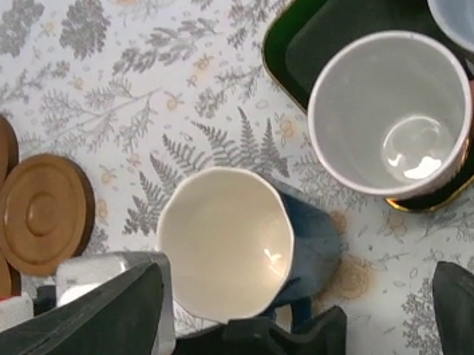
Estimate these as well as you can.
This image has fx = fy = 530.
Prompt: How deep is the blue cup at (249,249) relative to the fingertips, in the gripper's pointing direction?
Response: Looks like 0.09m.

Prompt: Say whether the arm needs to shift left or right to align with the blue cup at (249,249).
Response: Left for the blue cup at (249,249).

